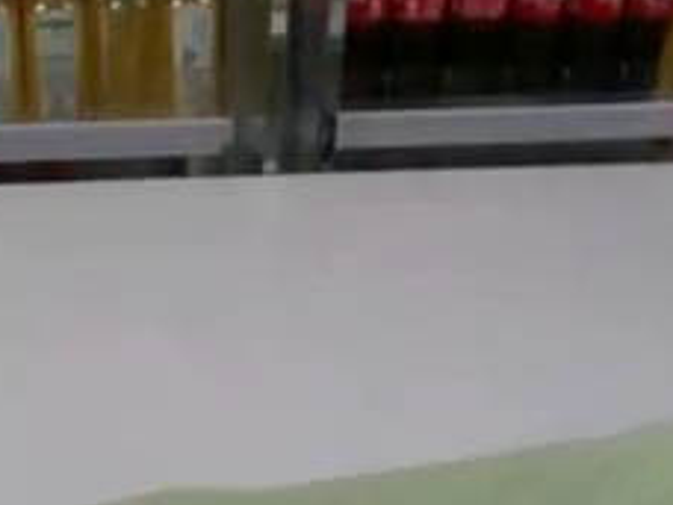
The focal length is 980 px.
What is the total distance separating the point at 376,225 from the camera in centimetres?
54.9

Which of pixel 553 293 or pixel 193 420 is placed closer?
pixel 193 420

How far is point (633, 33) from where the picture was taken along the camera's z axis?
1247mm

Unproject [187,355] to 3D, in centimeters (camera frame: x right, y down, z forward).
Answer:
(-5.9, 4.1, 38.5)

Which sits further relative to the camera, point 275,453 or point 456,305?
point 456,305

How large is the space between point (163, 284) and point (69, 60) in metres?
0.64

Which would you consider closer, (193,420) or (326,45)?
(193,420)

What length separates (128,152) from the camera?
1.05 metres

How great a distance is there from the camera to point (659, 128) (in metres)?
1.26

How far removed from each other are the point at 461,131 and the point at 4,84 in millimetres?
517

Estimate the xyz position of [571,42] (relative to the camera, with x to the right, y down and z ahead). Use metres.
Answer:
(0.256, -0.234, 1.222)

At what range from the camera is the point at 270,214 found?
556 millimetres

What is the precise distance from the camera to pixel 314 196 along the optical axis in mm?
590

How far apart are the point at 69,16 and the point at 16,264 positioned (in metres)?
0.62

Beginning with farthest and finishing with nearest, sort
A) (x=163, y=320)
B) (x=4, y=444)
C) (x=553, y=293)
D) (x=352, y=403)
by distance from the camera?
(x=553, y=293)
(x=163, y=320)
(x=352, y=403)
(x=4, y=444)

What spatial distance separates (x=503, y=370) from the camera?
15.80 inches

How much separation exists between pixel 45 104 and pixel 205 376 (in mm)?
735

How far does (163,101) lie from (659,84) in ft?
1.98

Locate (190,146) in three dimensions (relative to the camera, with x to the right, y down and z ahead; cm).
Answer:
(-16.1, -11.6, 107.1)

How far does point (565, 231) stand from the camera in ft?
1.86

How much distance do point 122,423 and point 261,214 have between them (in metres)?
0.24

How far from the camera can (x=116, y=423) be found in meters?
0.33

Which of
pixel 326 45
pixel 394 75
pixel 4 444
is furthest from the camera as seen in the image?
pixel 394 75
